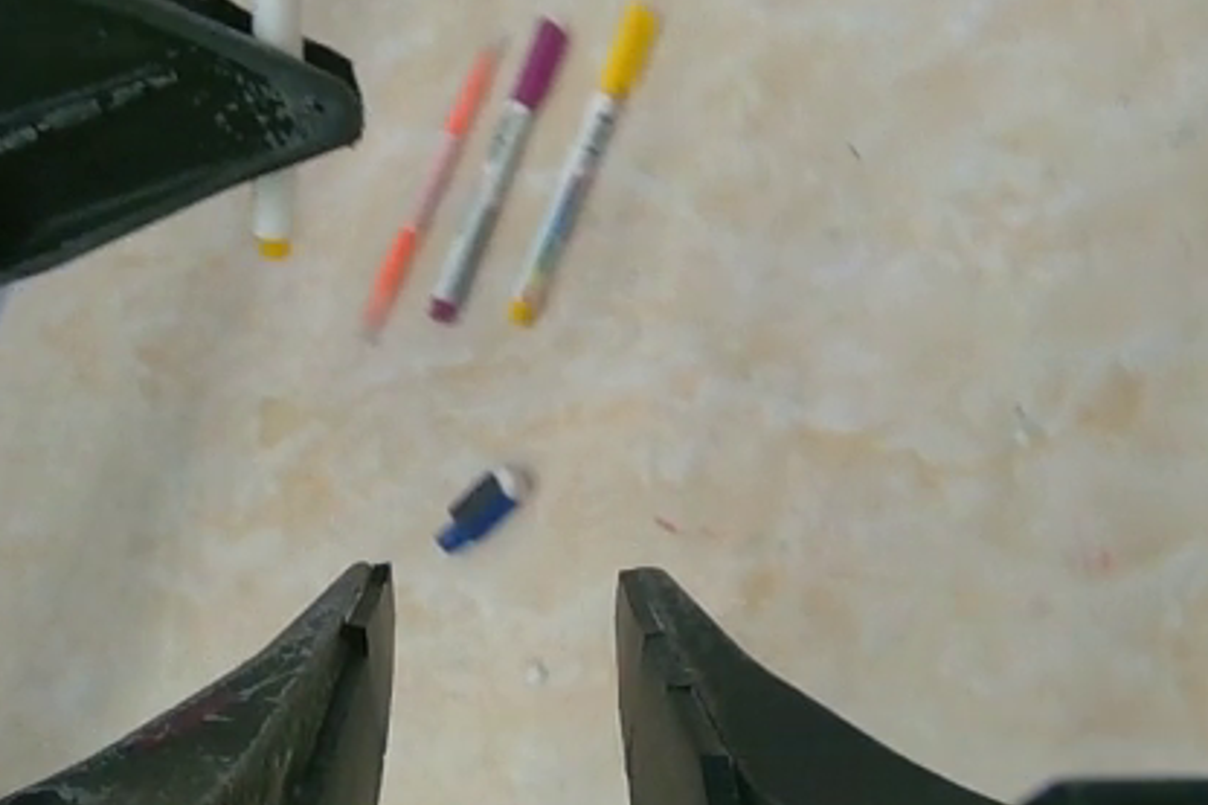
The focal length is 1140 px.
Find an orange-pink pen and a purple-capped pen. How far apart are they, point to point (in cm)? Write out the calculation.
Orange-pink pen: pixel (474, 88), depth ≈ 51.5 cm
Purple-capped pen: pixel (547, 50), depth ≈ 48.8 cm
Offset across the image ≈ 3.4 cm
Depth offset = 51.5 - 48.8 = 2.7 cm
Total distance = √(offset across the image² + depth offset²) = √(3.4² + 2.7²) = 4.3 cm
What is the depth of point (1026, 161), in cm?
34.5
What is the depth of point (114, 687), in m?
0.526
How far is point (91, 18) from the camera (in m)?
0.200
